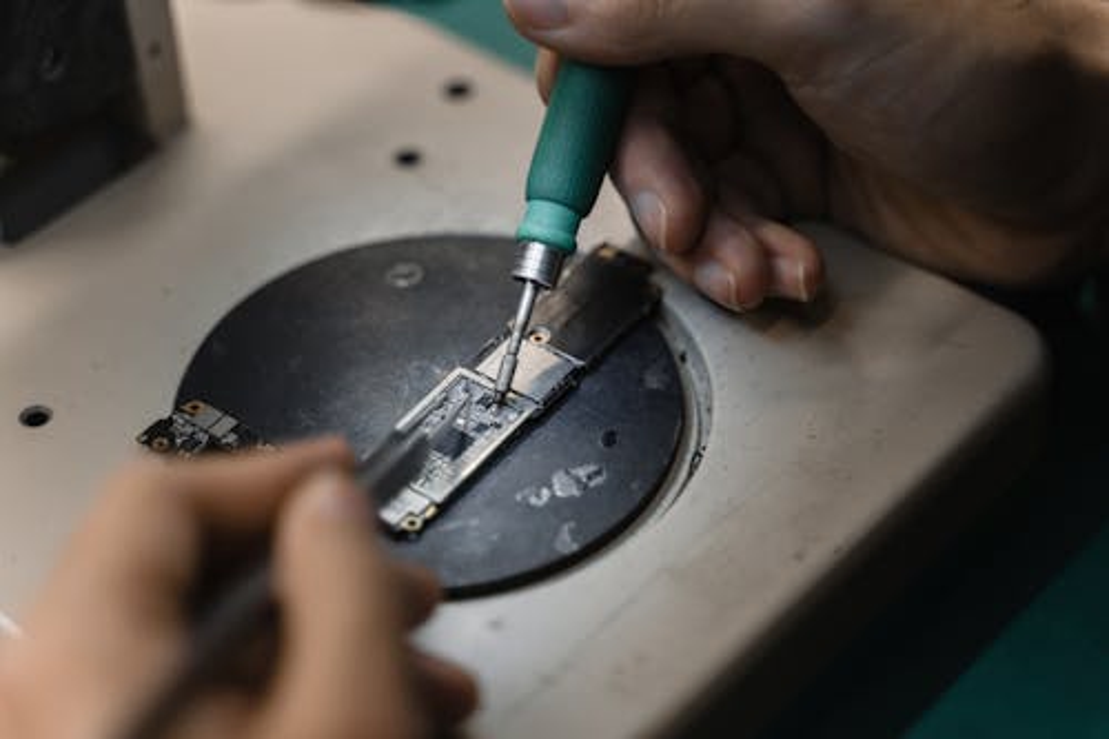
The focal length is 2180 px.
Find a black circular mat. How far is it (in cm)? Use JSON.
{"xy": [413, 345], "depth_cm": 46.1}
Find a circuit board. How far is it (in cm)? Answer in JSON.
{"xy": [453, 442], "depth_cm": 43.4}
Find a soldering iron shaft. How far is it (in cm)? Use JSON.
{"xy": [515, 338], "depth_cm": 44.8}
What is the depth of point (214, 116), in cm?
53.8
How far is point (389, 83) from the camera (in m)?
0.547
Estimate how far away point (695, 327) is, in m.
0.468
